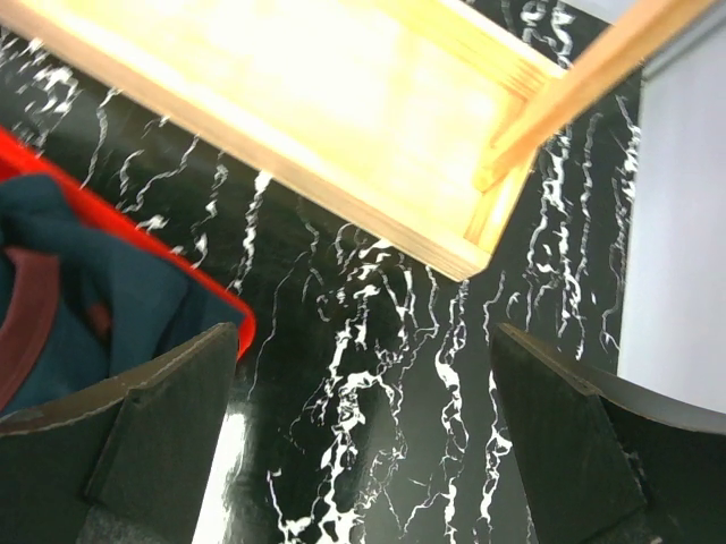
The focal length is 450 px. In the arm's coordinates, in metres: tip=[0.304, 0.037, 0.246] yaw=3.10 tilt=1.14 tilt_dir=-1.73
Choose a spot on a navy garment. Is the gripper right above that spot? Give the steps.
Navy garment: pixel (160, 308)
Spot straight below the gripper: (299, 369)
Error right in the picture ≈ -0.086 m
Error up in the picture ≈ 0.025 m
Picture right, in the arm's axes = (cos(yaw), sin(yaw)) = (cos(3.10), sin(3.10)) = (-0.999, 0.042)
Picture up, in the arm's axes = (-sin(yaw), cos(yaw)) = (-0.042, -0.999)
Move = error right × picture right + error up × picture up = -0.086 × (-0.999, 0.042) + 0.025 × (-0.042, -0.999) = (0.085, -0.029) m
New position = tip + move = (0.304, 0.037) + (0.085, -0.029) = (0.389, 0.008) m
Distance to move = √(0.085² + (-0.029)²) = 0.090 m
Lined up (within 0.02 m)? 0.090 ≥ 0.02, so no
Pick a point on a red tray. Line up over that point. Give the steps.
Red tray: pixel (18, 159)
Spot straight below the gripper: (299, 369)
Error right in the picture ≈ -0.190 m
Error up in the picture ≈ 0.127 m
Picture right, in the arm's axes = (cos(yaw), sin(yaw)) = (cos(3.10), sin(3.10)) = (-0.999, 0.042)
Picture up, in the arm's axes = (-sin(yaw), cos(yaw)) = (-0.042, -0.999)
Move = error right × picture right + error up × picture up = -0.190 × (-0.999, 0.042) + 0.127 × (-0.042, -0.999) = (0.184, -0.135) m
New position = tip + move = (0.304, 0.037) + (0.184, -0.135) = (0.488, -0.098) m
Distance to move = √(0.184² + (-0.135)²) = 0.228 m
Lined up to begin with (within 0.02 m)? 0.228 ≥ 0.02, so no
